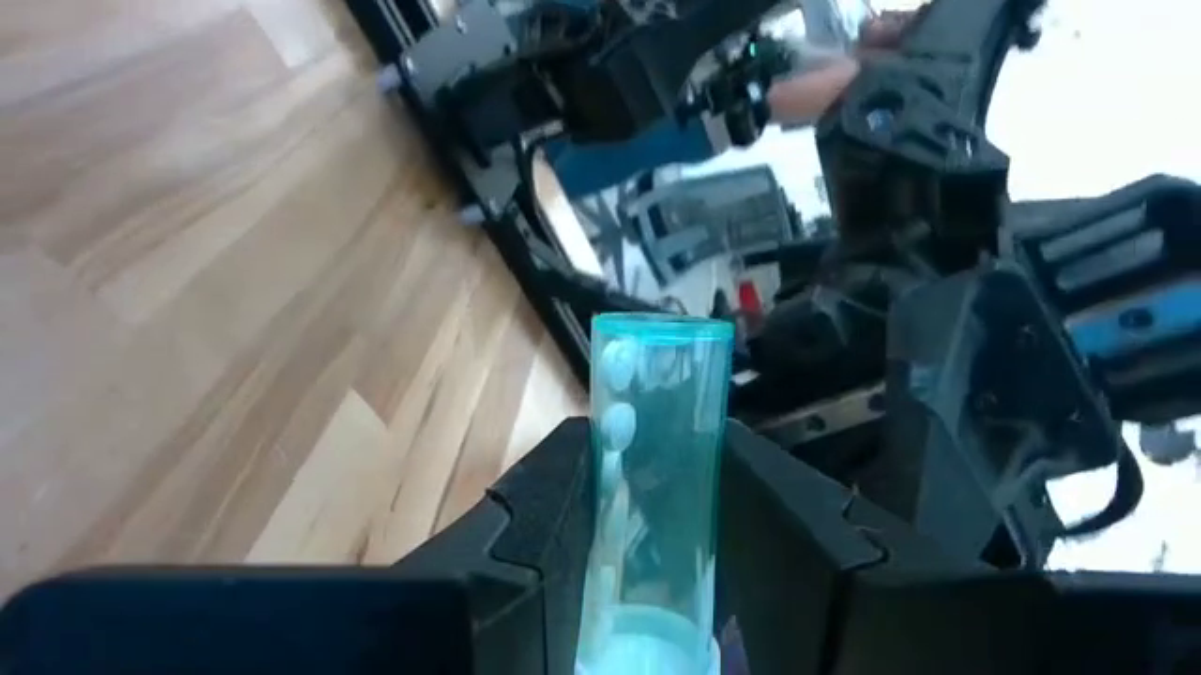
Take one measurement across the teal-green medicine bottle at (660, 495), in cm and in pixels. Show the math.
Actual span ≈ 1.9 cm
Opposite edges: (596, 493), (718, 498)
Span in the image = √((718 − 596)² + (498 − 493)²) = 122 px
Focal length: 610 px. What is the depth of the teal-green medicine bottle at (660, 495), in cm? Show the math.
Depth = focal length × actual span / span in the image = 610 × 1.9 / 122 = 9.5 cm
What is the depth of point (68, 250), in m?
0.206
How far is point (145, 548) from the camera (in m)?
0.207
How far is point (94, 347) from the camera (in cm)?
20.7
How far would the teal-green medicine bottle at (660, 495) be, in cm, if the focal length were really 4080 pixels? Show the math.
Depth = focal length × actual span / span in the image = 4080 × 1.9 / 122 = 63.5 cm
